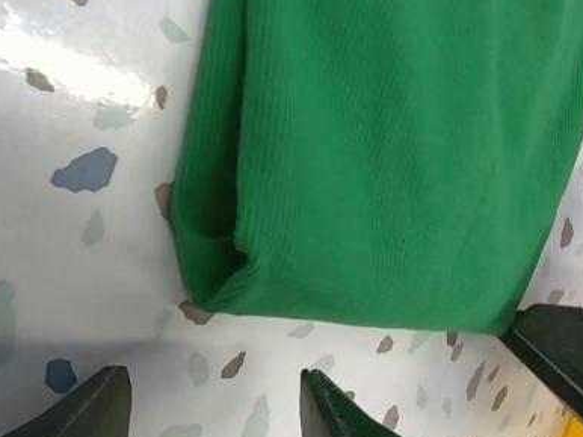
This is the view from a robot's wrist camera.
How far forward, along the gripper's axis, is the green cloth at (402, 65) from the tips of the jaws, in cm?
6.1 centimeters
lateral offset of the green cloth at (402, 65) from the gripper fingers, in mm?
right 49 millimeters
